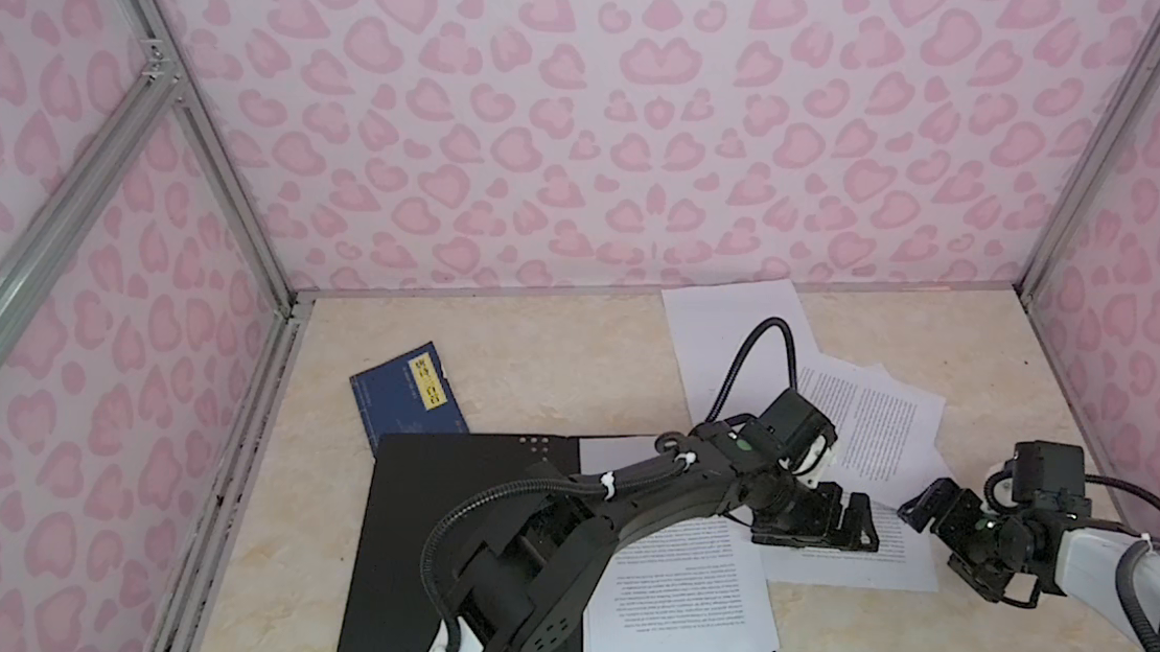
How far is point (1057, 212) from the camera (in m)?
1.148
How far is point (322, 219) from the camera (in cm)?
116.3
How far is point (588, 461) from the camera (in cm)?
102.8
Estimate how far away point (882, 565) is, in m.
0.946
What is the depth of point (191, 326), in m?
1.033
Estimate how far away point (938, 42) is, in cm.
96.4
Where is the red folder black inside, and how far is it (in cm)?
(414, 465), 104.2 cm
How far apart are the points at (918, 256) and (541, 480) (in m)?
0.855
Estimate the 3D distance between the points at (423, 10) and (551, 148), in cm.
23.8
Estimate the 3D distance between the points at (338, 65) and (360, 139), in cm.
10.7
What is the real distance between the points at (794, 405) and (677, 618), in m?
0.294
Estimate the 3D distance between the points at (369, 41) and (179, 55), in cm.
22.8
